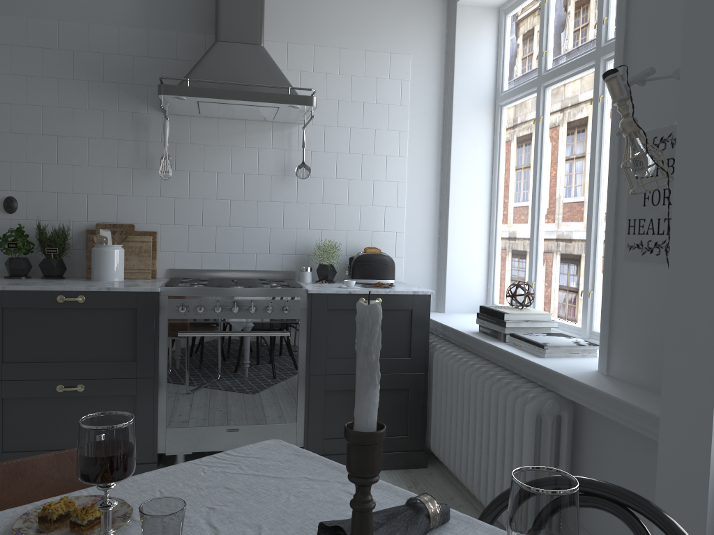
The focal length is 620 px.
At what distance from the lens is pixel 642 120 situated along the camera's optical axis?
86.7 inches

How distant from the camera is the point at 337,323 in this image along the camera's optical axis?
3.44 meters

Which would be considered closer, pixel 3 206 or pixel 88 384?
pixel 88 384

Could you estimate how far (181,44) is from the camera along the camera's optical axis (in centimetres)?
376

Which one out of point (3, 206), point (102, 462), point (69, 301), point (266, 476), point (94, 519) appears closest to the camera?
point (102, 462)

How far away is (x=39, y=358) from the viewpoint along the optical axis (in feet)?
10.2

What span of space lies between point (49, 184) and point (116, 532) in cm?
313

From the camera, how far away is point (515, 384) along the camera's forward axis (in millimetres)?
2640

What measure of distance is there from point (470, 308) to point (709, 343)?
8.44 ft

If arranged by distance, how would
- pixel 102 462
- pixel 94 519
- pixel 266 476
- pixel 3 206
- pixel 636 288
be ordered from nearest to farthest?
pixel 102 462 < pixel 94 519 < pixel 266 476 < pixel 636 288 < pixel 3 206

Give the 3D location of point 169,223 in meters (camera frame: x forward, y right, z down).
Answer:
(3.80, -1.15, -0.27)

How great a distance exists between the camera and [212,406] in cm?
332

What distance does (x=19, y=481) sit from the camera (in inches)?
54.7

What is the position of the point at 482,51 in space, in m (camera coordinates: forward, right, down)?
(4.08, 0.83, -1.43)

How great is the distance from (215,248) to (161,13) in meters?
1.45

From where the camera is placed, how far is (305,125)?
3773mm

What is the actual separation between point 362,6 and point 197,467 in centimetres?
342

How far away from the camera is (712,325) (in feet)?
5.23

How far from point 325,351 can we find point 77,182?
1.79 m

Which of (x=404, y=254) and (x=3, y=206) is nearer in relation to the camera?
(x=3, y=206)

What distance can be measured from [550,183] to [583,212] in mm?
379

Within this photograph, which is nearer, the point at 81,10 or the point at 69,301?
the point at 69,301

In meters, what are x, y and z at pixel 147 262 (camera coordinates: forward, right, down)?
(3.70, -1.25, -0.03)
